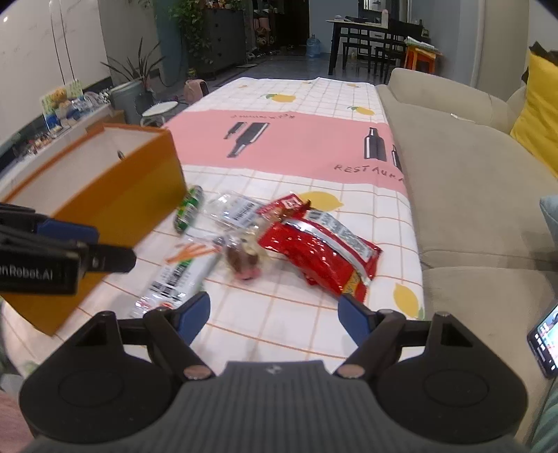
range to pixel (233, 353) - 8.5 inches.
viewer distance to pixel (302, 236) - 9.9 inches.
camera-to-pixel (196, 145) distance - 19.9 inches.
pixel (113, 171) distance to camera - 9.6 inches.
pixel (247, 57) depth value - 133.1 inches.
depth at pixel (273, 20) - 155.3 inches.
